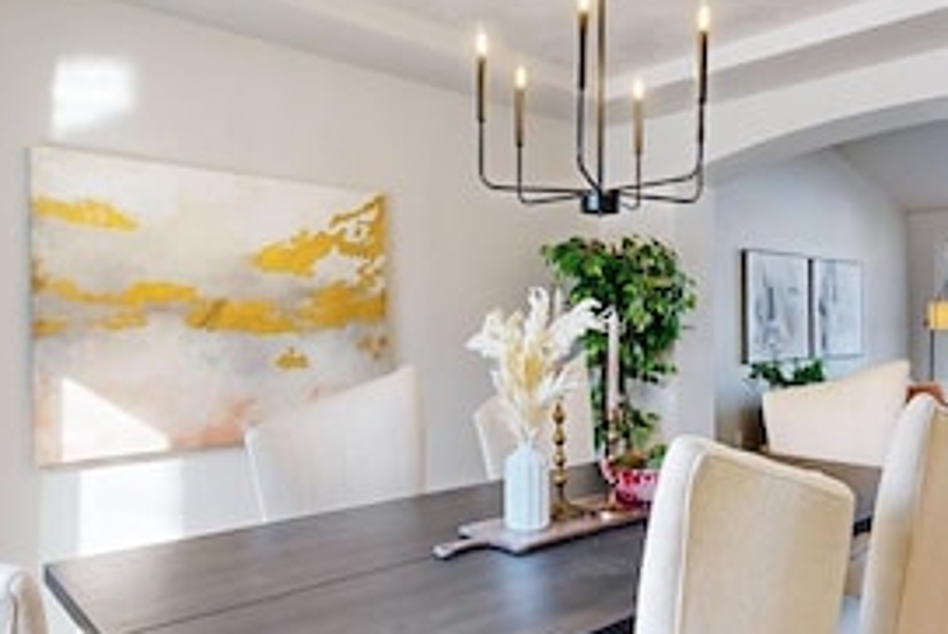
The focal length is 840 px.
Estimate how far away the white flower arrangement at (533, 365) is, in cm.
178.1
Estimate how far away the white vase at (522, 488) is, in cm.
178.8
